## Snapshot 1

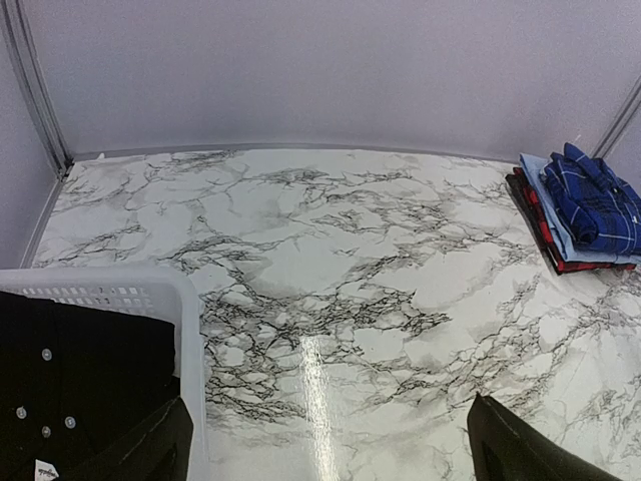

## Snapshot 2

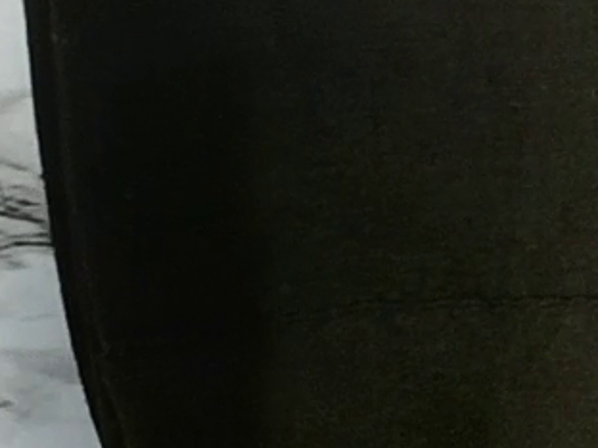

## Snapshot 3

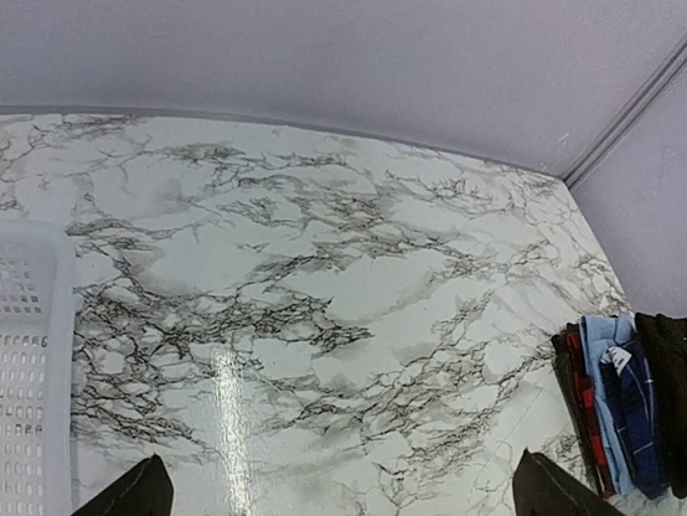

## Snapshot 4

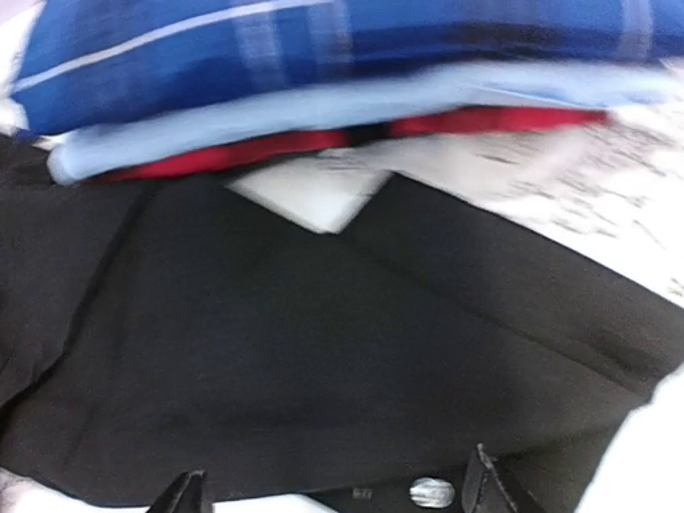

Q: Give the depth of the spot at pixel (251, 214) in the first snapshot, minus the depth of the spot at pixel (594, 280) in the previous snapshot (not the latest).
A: -20.4 cm
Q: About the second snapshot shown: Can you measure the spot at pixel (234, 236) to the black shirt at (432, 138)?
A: approx. 3.4 cm
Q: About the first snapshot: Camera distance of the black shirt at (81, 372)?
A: approx. 24.4 cm
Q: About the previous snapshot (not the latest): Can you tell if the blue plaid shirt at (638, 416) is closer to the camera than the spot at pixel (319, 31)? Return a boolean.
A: true
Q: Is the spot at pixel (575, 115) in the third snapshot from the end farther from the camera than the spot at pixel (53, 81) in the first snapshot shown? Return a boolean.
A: false
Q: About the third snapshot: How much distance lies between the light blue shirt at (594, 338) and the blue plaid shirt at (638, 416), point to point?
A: approx. 11.9 cm
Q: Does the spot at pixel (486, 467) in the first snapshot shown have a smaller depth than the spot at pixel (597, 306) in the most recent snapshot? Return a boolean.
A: true
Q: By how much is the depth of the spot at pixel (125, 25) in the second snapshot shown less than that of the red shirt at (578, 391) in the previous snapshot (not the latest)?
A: 36.6 cm
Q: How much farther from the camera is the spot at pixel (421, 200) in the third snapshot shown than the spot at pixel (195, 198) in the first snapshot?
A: 13.8 cm
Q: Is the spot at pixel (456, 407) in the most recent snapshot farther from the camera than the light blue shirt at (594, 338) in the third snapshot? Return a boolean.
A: false
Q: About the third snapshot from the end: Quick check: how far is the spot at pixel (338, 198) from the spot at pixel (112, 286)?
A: approx. 3.6 cm
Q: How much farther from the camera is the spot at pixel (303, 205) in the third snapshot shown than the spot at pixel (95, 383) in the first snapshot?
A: 25.2 cm
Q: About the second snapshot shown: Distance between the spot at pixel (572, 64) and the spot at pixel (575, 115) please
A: approx. 0.9 cm
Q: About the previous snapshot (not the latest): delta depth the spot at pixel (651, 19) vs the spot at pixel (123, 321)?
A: approx. 16.9 cm
